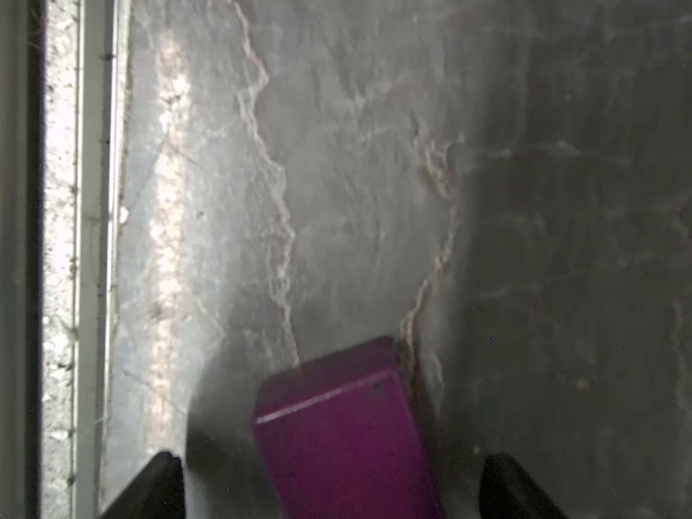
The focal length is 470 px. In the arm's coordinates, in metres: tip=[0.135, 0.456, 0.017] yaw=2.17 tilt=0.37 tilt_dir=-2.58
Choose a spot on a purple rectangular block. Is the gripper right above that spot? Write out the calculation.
Purple rectangular block: pixel (358, 482)
Spot straight below the gripper: (346, 473)
Gap right in the image ≈ 0.002 m
Gap up in the image ≈ 0.005 m
Image right, in the arm's axes = (cos(yaw), sin(yaw)) = (cos(2.17), sin(2.17)) = (-0.564, 0.826)
Image up, in the arm's axes = (-sin(yaw), cos(yaw)) = (-0.826, -0.564)
Move = gap right × image right + gap up × image up = 0.002 × (-0.564, 0.826) + 0.005 × (-0.826, -0.564) = (-0.005, -0.001) m
Goal = tip + move = (0.135, 0.456) + (-0.005, -0.001) = (0.130, 0.455) m
Length of the move = √((-0.005)² + (-0.001)²) = 0.005 m
Lined up (within 0.02 m)? 0.005 < 0.02, so yes
